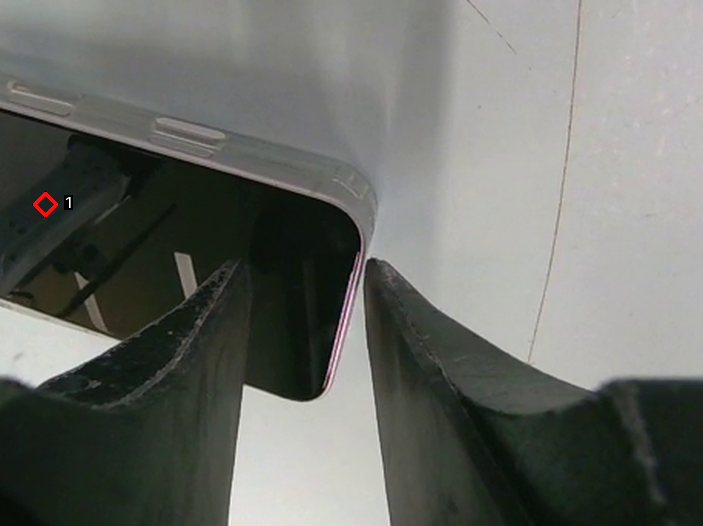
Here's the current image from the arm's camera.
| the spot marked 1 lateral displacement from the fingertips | 0.07 metres left |
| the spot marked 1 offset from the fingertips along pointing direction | 0.03 metres |
